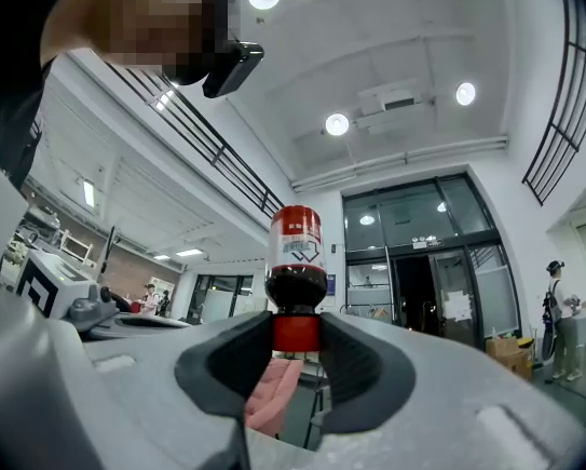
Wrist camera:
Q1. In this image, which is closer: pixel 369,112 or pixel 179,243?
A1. Pixel 369,112

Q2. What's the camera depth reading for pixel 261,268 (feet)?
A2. 15 ft

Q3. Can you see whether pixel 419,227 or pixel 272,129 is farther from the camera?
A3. Pixel 272,129

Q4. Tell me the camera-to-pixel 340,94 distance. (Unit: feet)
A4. 11 ft

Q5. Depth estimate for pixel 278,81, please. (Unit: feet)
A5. 11 ft

